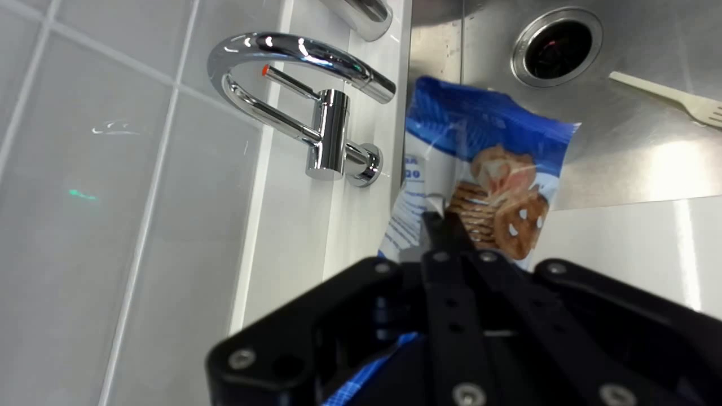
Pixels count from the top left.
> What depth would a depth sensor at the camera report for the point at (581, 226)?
33 cm.
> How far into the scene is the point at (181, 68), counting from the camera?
41 cm.
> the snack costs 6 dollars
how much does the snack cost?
the snack costs 6 dollars.
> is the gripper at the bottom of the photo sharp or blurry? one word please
blurry
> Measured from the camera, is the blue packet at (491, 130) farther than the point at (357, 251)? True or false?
False.
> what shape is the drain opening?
round, like a circle
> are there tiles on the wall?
yes, grey ones
